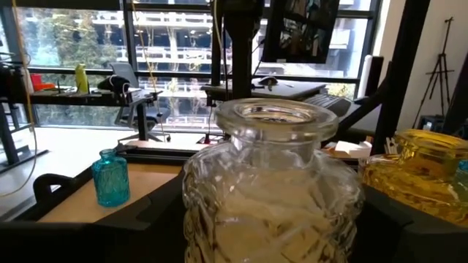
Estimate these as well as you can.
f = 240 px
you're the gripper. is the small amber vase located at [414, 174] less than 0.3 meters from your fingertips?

yep

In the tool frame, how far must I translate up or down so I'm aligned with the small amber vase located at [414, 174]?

0.023 meters down

